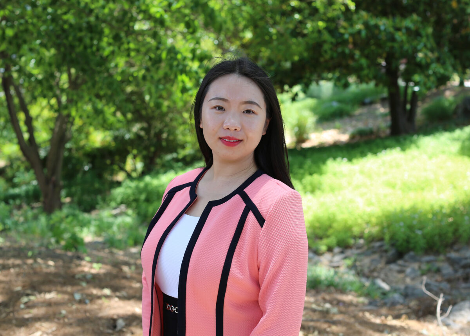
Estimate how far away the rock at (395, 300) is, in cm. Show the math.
Endpoints: (384, 302), (403, 296)
True size ≈ 19.5 cm
Size in pixels = √((403 − 384)² + (302 − 296)²) = 20 px
Focal length ≈ 420 px
Depth = focal length × true size ÷ size in pixels = 420 × 19.5 ÷ 20 = 409.5 cm
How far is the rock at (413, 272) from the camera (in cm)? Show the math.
Endpoints: (404, 272), (420, 272)
True size ≈ 16.8 cm
Size in pixels = 420 − 404 = 16 px
Depth = focal length × true size ÷ size in pixels = 420 × 16.8 ÷ 16 = 441.0 cm
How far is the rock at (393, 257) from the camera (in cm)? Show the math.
Endpoints: (397, 251), (385, 263)
True size ≈ 20.6 cm
Size in pixels = √((397 − 385)² + (263 − 251)²) = 17 px
Depth = focal length × true size ÷ size in pixels = 420 × 20.6 ÷ 17 = 508.9 cm
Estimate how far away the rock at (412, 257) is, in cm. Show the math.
Endpoints: (403, 258), (419, 258)
True size ≈ 19.2 cm
Size in pixels = 419 − 403 = 16 px
Depth = focal length × true size ÷ size in pixels = 420 × 19.2 ÷ 16 = 504.0 cm
